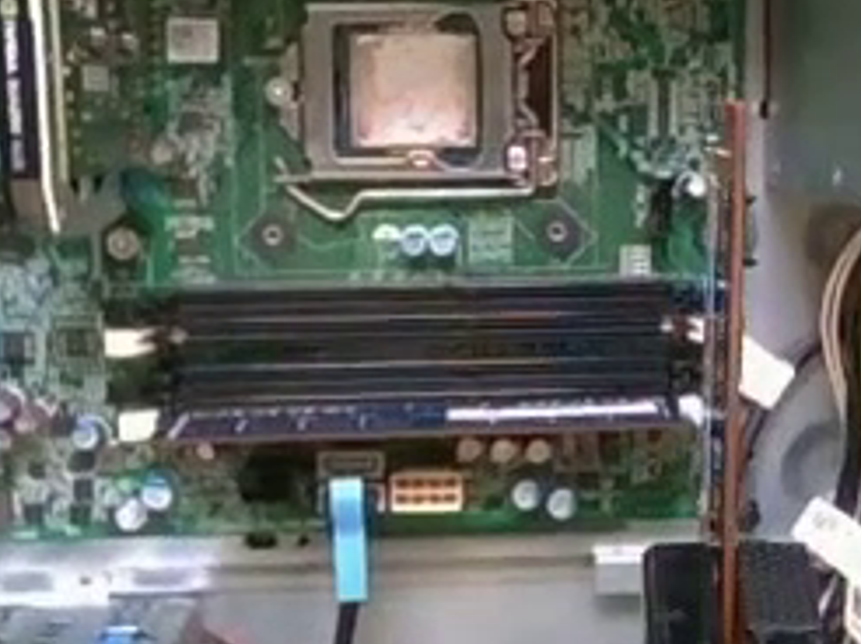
For horizontal centring in the image, the motherboard at pixel <274, 26> has to move to the right.
From the motherboard at pixel <274, 26>, the spot where the CPU socket at pixel <397, 96> is lies, in the camera's frame, 3 cm to the right, 2 cm down and 0 cm back.
